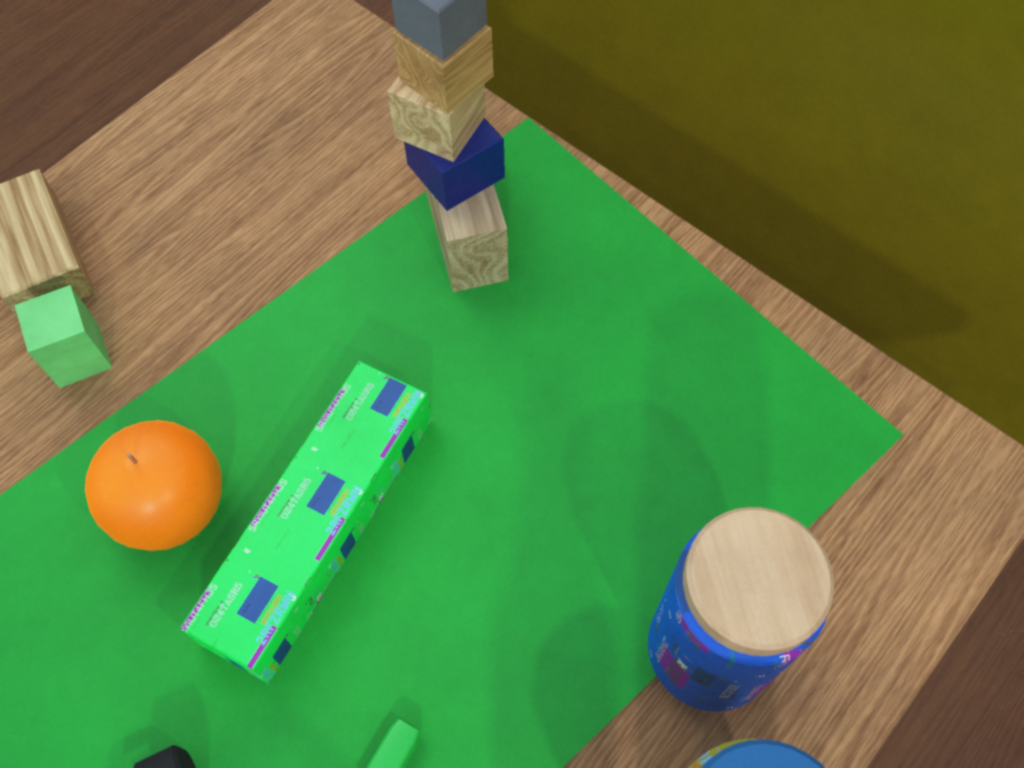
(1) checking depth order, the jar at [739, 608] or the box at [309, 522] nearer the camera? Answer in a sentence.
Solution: Of the jar at [739, 608] and the box at [309, 522], the shallower in depth is the jar.
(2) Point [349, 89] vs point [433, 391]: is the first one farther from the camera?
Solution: Yes.
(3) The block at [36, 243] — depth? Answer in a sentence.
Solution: Measured from the camera, the block at [36, 243] is 0.656 metres away.
